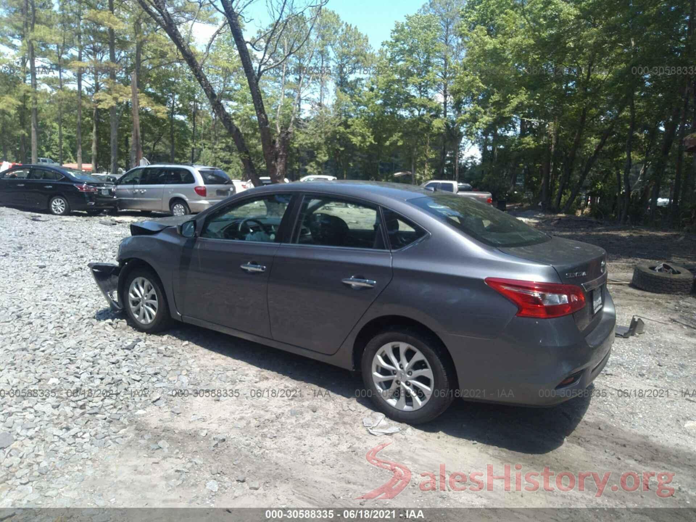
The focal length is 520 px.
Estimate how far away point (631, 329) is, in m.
5.777
